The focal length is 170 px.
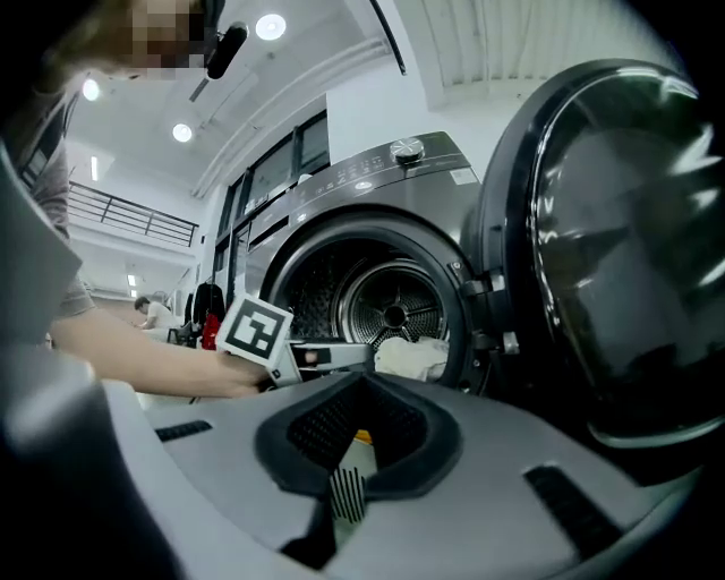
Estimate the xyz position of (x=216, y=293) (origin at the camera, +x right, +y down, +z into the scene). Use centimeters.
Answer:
(-254.8, 10.2, 246.5)

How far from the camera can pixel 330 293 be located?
77.6cm

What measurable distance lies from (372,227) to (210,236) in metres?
4.735

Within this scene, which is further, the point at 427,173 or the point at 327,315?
the point at 327,315

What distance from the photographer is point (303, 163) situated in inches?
101.73

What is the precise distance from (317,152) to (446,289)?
339.0 centimetres

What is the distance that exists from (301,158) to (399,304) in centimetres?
342.3

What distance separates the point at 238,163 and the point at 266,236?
4.940 meters

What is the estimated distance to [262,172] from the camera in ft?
10.258

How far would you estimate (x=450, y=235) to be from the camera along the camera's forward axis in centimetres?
22.8

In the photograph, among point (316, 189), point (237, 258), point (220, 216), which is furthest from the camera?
point (220, 216)

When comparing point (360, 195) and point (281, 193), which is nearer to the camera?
point (360, 195)

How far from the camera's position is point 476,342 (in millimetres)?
183

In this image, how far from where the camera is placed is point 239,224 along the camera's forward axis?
9.030 ft

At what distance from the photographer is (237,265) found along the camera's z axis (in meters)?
2.756

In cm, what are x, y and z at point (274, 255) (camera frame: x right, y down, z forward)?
(-20.1, -7.6, 36.5)

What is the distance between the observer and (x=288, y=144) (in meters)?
2.899

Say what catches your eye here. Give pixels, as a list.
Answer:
- cloth (410, 359)
